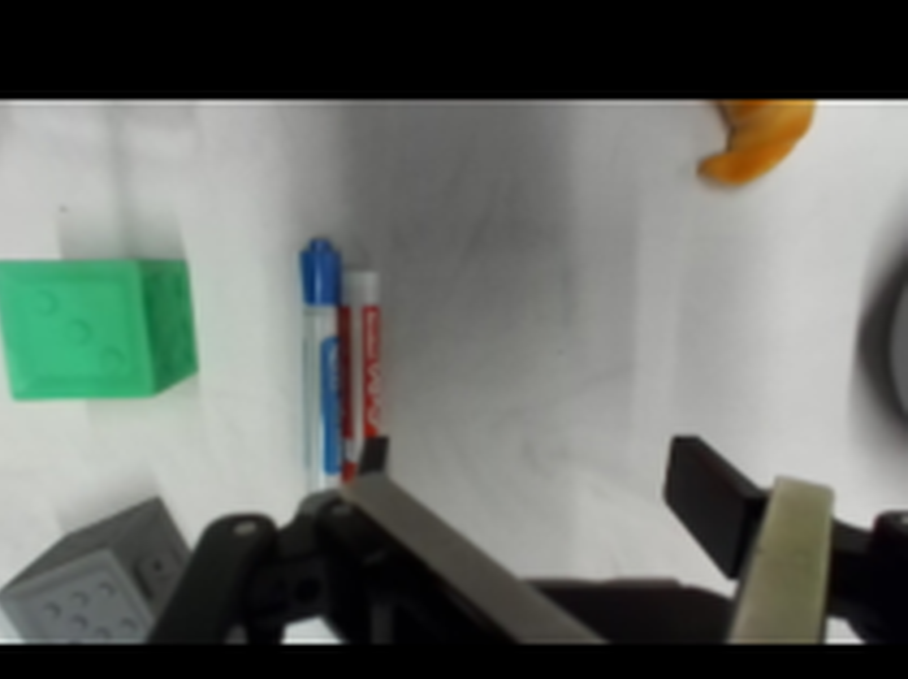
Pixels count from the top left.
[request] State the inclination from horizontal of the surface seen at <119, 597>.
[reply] 2°
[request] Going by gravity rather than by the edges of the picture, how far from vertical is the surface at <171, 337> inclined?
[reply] 2°
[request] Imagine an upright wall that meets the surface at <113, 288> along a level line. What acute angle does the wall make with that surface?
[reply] 87°
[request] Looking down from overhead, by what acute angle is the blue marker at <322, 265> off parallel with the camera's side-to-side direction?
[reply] 87°
